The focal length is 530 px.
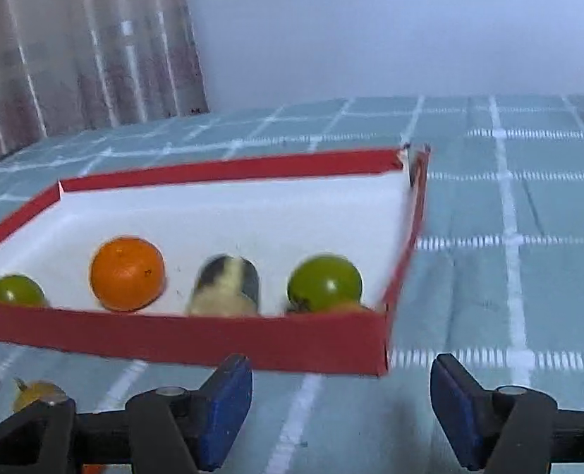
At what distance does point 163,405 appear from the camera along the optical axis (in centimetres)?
9.0

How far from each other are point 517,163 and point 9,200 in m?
0.535

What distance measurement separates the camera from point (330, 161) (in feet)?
1.249

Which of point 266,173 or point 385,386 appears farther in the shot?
point 266,173

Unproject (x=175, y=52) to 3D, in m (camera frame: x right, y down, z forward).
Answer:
(-0.337, -0.522, 1.421)

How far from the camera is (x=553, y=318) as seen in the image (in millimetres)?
227

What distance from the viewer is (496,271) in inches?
10.68

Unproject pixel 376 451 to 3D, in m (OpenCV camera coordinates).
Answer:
(0.030, 0.079, 0.182)

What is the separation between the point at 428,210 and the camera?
0.349 metres

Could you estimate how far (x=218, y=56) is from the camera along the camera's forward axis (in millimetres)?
1377

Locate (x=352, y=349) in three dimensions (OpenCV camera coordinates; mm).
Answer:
(24, 46, 213)

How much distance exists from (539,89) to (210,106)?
0.891m

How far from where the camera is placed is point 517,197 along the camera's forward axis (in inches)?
13.62

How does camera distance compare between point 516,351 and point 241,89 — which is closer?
point 516,351

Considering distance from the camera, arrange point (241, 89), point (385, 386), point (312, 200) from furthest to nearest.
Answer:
point (241, 89) → point (312, 200) → point (385, 386)

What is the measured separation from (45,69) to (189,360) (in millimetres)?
1066

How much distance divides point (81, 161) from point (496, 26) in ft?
2.710

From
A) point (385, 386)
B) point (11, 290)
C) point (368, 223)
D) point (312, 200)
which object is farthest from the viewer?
point (312, 200)

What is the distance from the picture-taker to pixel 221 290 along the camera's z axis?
0.244 metres

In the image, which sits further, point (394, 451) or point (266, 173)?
point (266, 173)

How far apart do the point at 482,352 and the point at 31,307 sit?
22.7cm

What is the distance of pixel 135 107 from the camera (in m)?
1.361

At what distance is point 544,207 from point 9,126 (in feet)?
3.725
